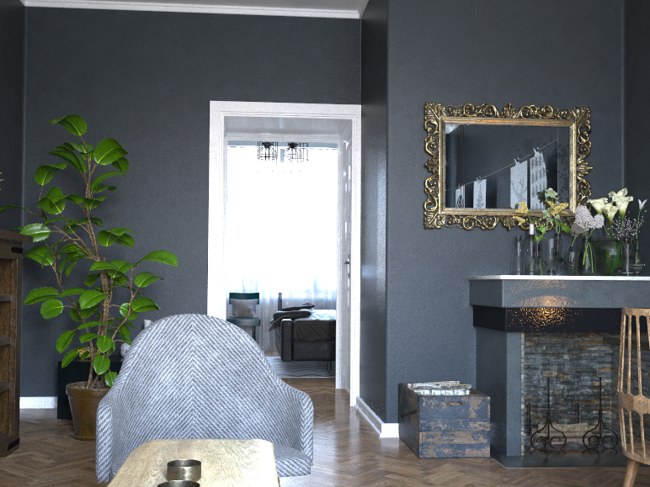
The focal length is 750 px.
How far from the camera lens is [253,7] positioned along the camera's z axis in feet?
18.6

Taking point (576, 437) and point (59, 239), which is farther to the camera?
point (59, 239)

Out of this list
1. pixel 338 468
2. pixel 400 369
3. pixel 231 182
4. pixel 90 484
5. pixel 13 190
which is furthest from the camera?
pixel 231 182

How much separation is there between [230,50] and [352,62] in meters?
0.93

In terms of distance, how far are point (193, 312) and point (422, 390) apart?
210cm

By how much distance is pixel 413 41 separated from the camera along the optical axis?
462 centimetres

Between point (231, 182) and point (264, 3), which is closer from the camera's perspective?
point (264, 3)

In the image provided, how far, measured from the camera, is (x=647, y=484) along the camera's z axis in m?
3.45

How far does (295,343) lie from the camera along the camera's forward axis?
7.30m

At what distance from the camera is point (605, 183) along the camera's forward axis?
4691mm

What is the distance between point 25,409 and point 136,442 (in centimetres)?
344

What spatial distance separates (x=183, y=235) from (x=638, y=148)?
10.3ft

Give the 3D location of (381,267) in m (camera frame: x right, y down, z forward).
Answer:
(0.36, 0.15, 4.68)

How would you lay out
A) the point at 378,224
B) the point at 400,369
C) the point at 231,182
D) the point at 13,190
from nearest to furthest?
the point at 400,369, the point at 378,224, the point at 13,190, the point at 231,182

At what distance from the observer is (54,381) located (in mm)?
5397

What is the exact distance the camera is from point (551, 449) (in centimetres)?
414

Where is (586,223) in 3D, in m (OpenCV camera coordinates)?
(1.49, -0.11, 4.27)

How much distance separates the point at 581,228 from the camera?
4.51m

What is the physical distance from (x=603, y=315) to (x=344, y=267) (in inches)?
112

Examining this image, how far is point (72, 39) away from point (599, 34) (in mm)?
3674

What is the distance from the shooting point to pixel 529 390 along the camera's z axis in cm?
453

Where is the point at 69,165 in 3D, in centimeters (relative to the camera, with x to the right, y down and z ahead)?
(-188, -58, 549)
